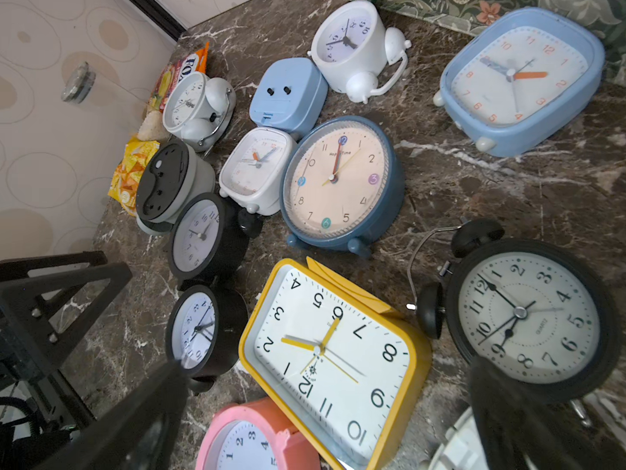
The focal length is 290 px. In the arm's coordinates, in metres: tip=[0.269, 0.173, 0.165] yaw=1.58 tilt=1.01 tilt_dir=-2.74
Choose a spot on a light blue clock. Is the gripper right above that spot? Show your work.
Light blue clock: at (521, 80)
Spot straight below the gripper: (421, 365)
Error right in the picture ~ 0.098 m
Error up in the picture ~ 0.178 m
Picture right, in the arm's axes = (cos(yaw), sin(yaw)) = (cos(1.58), sin(1.58)) = (-0.009, 1.000)
Picture up, in the arm's axes = (-sin(yaw), cos(yaw)) = (-1.000, -0.009)
Move = error right * picture right + error up * picture up = 0.098 * (-0.009, 1.000) + 0.178 * (-1.000, -0.009) = (-0.179, 0.096) m
Goal = tip + move = (0.269, 0.173) + (-0.179, 0.096) = (0.090, 0.269) m
Distance to move = sqrt((-0.179)**2 + 0.096**2) = 0.203 m
Lined up (within 0.02 m)? 0.203 >= 0.02, so no
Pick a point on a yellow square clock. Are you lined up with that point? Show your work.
Yellow square clock: at (334, 354)
Spot straight below the gripper: (421, 365)
Error right in the picture ~ -0.068 m
Error up in the picture ~ 0.005 m
Picture right, in the arm's axes = (cos(yaw), sin(yaw)) = (cos(1.58), sin(1.58)) = (-0.009, 1.000)
Picture up, in the arm's axes = (-sin(yaw), cos(yaw)) = (-1.000, -0.009)
Move = error right * picture right + error up * picture up = -0.068 * (-0.009, 1.000) + 0.005 * (-1.000, -0.009) = (-0.004, -0.068) m
Goal = tip + move = (0.269, 0.173) + (-0.004, -0.068) = (0.265, 0.105) m
Distance to move = sqrt((-0.004)**2 + (-0.068)**2) = 0.068 m
Lined up (within 0.02 m)? 0.068 >= 0.02, so no
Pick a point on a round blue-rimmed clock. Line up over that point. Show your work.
Round blue-rimmed clock: at (343, 182)
Spot straight below the gripper: (421, 365)
Error right in the picture ~ -0.055 m
Error up in the picture ~ 0.143 m
Picture right, in the arm's axes = (cos(yaw), sin(yaw)) = (cos(1.58), sin(1.58)) = (-0.009, 1.000)
Picture up, in the arm's axes = (-sin(yaw), cos(yaw)) = (-1.000, -0.009)
Move = error right * picture right + error up * picture up = -0.055 * (-0.009, 1.000) + 0.143 * (-1.000, -0.009) = (-0.143, -0.056) m
Goal = tip + move = (0.269, 0.173) + (-0.143, -0.056) = (0.126, 0.117) m
Distance to move = sqrt((-0.143)**2 + (-0.056)**2) = 0.154 m
Lined up before the move (within 0.02 m)? 0.154 >= 0.02, so no
